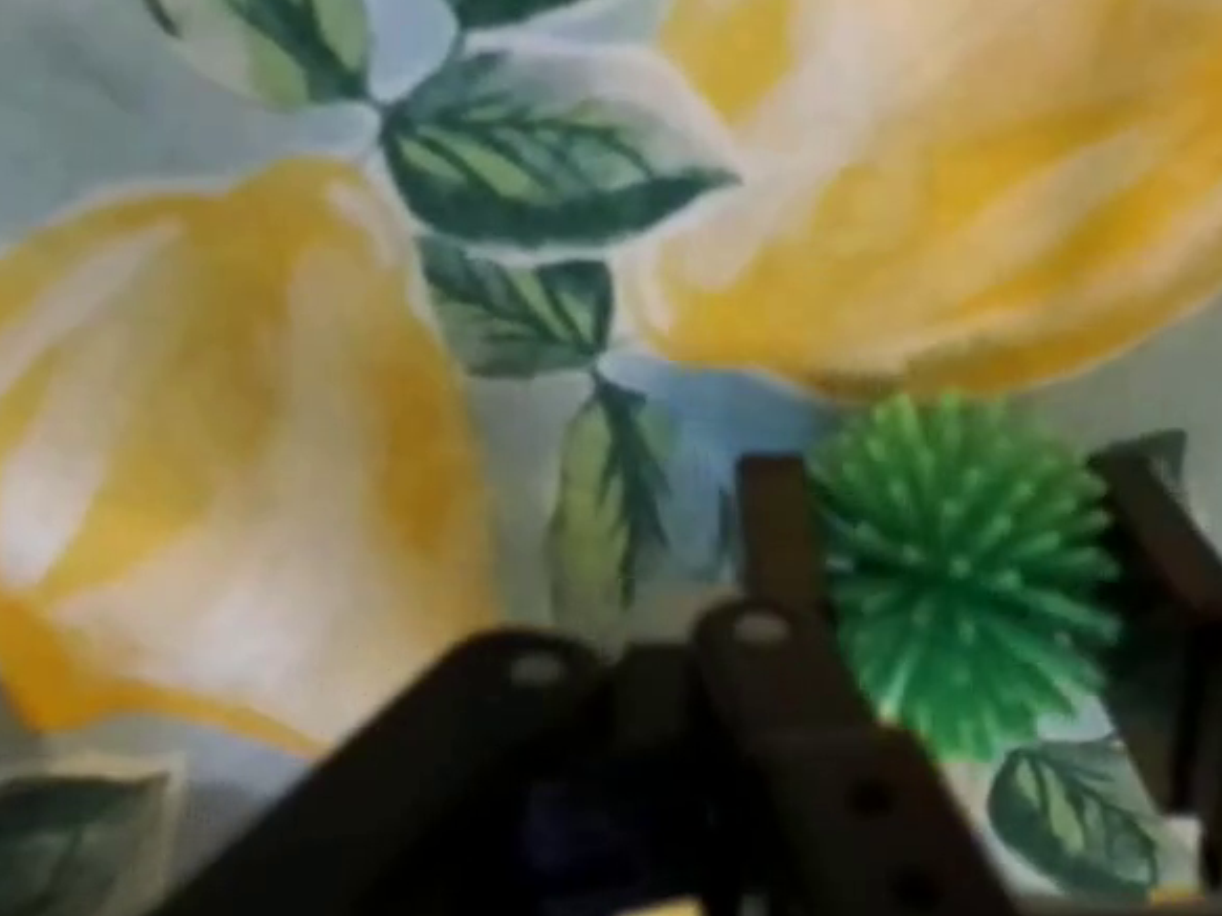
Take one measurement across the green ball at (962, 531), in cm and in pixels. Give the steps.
Physical size ≈ 3.8 cm
Opposite edges: (937, 398), (1005, 758)
Size in the image = √((1005 - 937)² + (758 - 398)²) = 366 px
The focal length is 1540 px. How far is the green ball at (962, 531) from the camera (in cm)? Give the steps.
Distance from the camera = focal length · physical size / size in the image = 1540 · 3.8 / 366 = 16.0 cm
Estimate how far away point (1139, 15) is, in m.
0.159
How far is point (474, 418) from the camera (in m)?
0.172
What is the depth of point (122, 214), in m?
0.155
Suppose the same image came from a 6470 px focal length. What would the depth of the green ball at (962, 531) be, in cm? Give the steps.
Distance from the camera = focal length · physical size / size in the image = 6470 · 3.8 / 366 = 67.2 cm
